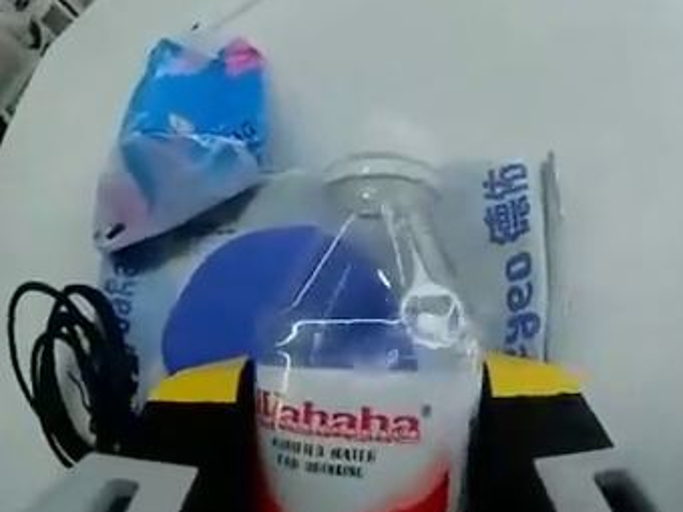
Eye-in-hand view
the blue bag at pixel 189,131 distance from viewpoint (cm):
17.9
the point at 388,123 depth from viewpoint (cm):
18.4
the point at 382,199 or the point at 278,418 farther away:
point at 382,199
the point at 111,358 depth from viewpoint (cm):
16.9
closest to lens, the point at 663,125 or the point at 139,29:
point at 663,125
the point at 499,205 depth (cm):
12.9
